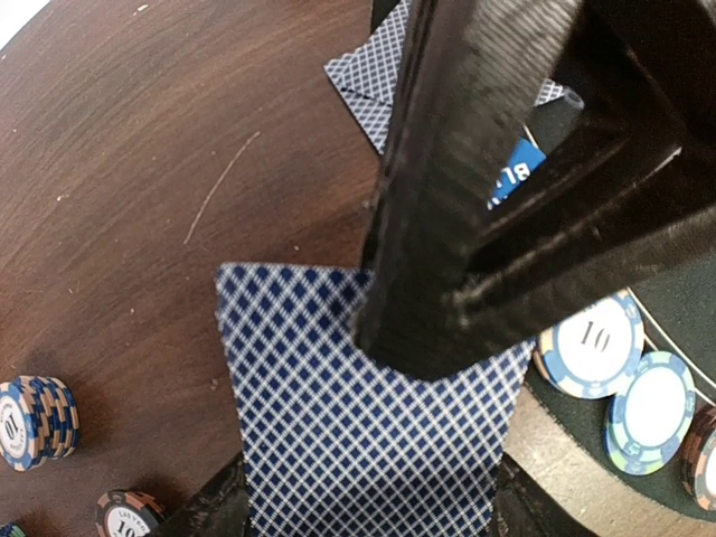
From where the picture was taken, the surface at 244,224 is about 5 in away.
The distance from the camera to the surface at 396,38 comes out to 6 in.
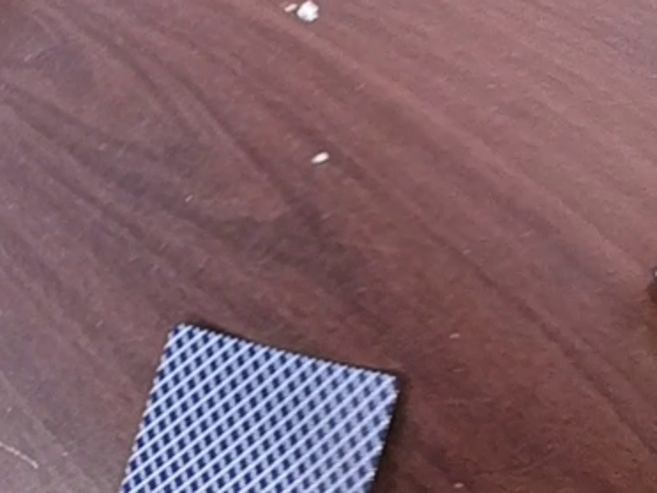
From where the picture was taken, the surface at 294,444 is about 6 in away.
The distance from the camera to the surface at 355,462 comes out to 5 in.
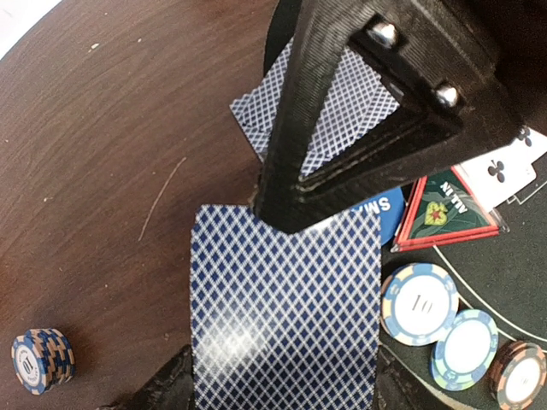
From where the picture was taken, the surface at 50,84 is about 7 in away.
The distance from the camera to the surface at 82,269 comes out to 6 in.
